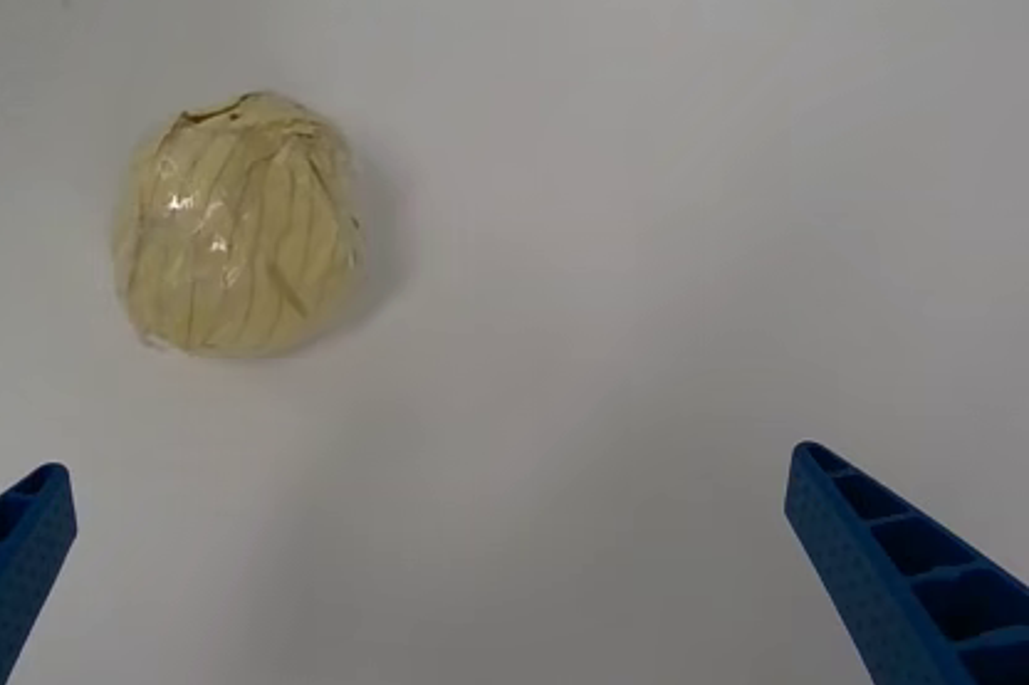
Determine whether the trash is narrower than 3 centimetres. No.
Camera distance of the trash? ~21.9 centimetres.
